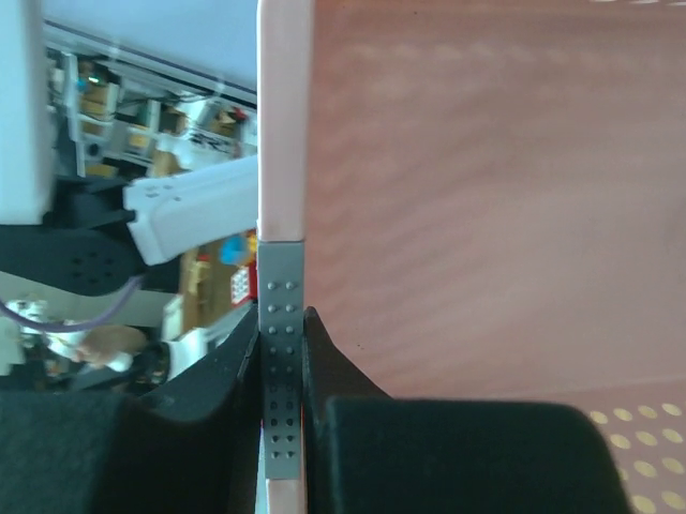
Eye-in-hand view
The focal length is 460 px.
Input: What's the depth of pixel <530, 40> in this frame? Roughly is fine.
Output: The depth is 0.21 m.
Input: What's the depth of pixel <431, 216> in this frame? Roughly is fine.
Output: The depth is 0.24 m.
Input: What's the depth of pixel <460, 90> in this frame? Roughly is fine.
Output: The depth is 0.21 m.
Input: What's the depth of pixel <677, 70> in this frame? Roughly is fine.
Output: The depth is 0.23 m.
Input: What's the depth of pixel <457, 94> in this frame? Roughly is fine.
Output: The depth is 0.21 m.
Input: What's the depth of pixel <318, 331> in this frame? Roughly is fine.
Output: The depth is 0.12 m.
